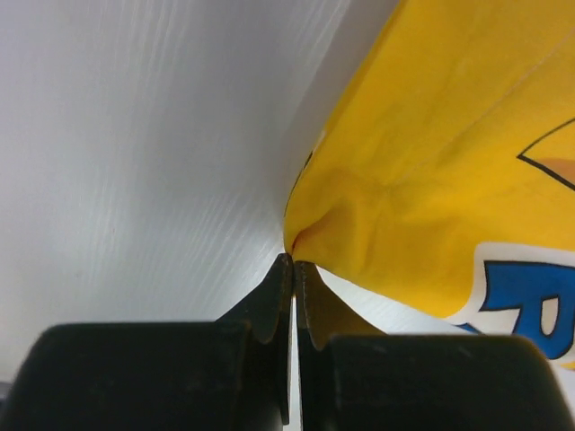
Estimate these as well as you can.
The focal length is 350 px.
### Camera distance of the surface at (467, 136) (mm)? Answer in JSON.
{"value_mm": 112}

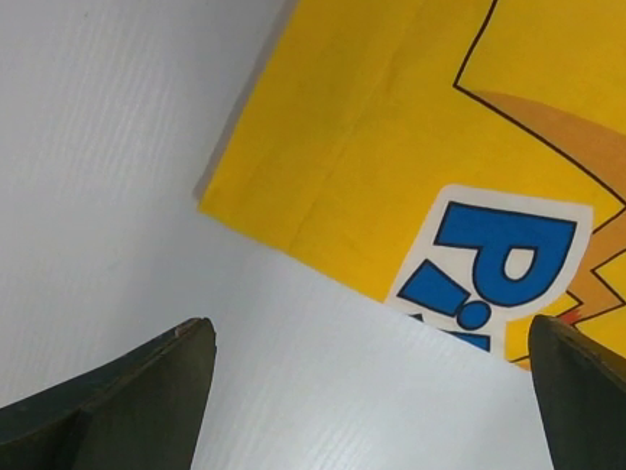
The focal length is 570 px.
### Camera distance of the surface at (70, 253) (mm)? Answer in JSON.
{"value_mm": 268}

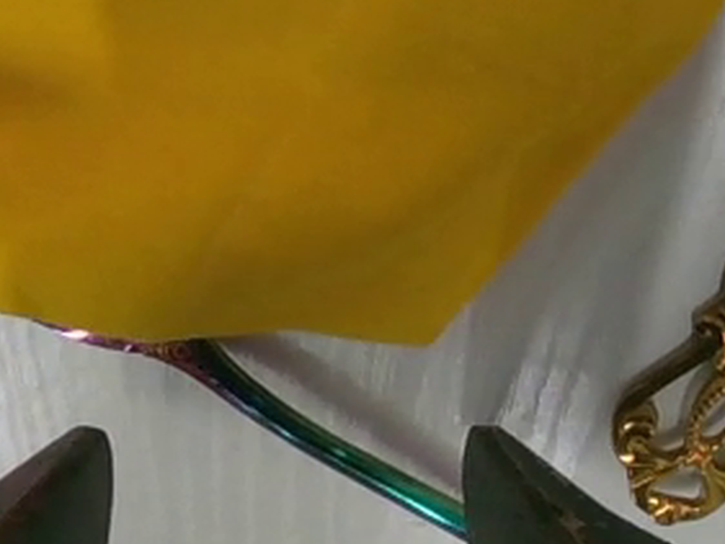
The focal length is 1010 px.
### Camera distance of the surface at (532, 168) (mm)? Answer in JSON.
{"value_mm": 120}

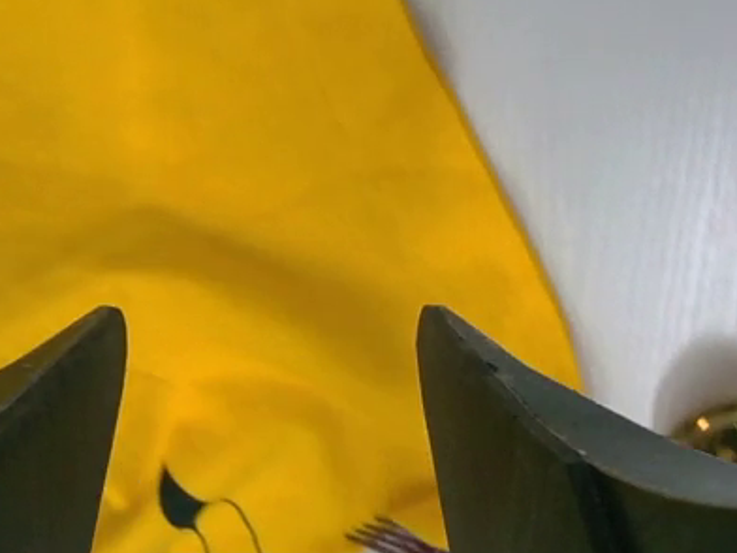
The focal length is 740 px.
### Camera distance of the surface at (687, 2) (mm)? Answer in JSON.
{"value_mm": 263}

